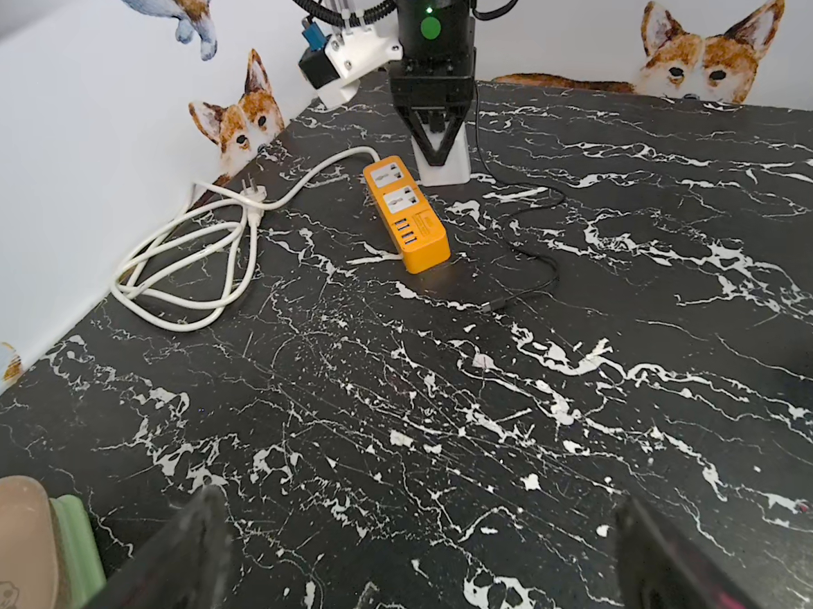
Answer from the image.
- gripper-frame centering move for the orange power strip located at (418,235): Left by 0.1in; down by 4.2in.
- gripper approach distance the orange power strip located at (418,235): 14.5in.
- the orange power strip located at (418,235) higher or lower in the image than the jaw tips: Higher.
